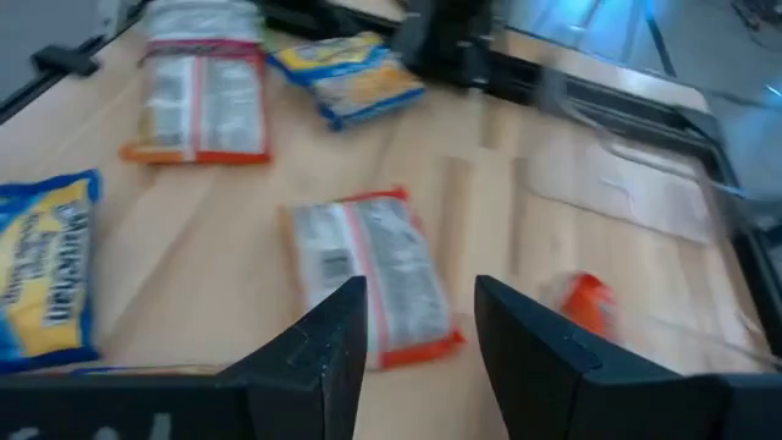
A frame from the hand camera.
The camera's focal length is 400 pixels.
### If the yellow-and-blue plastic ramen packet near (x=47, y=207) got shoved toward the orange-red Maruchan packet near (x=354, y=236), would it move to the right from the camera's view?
yes

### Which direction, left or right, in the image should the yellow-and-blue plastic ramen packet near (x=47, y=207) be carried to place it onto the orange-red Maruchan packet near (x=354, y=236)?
right

